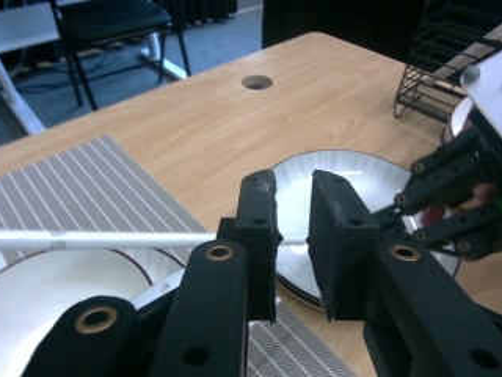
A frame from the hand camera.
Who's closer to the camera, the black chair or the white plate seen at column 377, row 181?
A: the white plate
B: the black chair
A: the white plate
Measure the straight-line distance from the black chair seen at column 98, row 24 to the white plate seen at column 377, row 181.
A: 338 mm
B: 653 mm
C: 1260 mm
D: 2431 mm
C: 1260 mm
